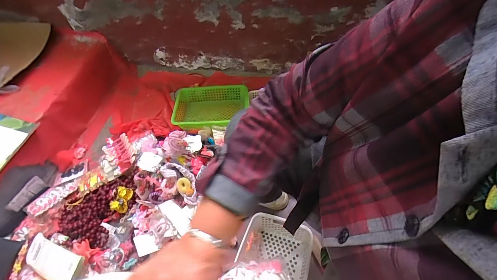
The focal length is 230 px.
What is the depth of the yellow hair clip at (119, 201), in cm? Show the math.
Endpoints: (125, 187), (116, 212)
Real span ≈ 9.3 cm
Span in pixels = √((125 - 116)² + (212 - 187)²) = 27 px
Distance from the camera = focal length · real span / span in pixels = 230 · 9.3 / 27 = 79.2 cm
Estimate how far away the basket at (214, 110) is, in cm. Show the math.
Endpoints: (172, 110), (248, 105)
Real span ≈ 34.9 cm
Span in pixels = √((248 - 172)² + (110 - 105)²) = 76 px
Distance from the camera = focal length · real span / span in pixels = 230 · 34.9 / 76 = 105.6 cm
